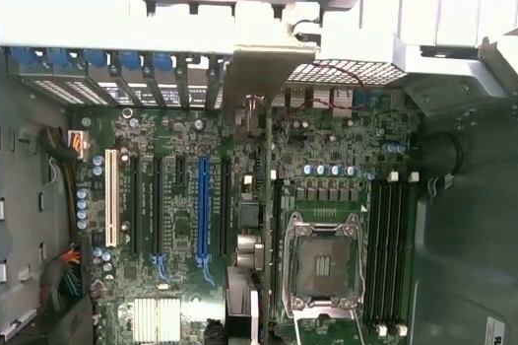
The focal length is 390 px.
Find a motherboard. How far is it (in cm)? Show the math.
Position in the image: (171, 205)
Endpoints: (79, 233), (410, 233)
Apparent span = 410 − 79 = 331 px
Actual span ≈ 31.2 cm
Depth = focal length × actual span / apparent span = 390 × 31.2 / 331 = 36.8 cm
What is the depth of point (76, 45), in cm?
19.8
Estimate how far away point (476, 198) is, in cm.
29.2
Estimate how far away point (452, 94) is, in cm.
26.4
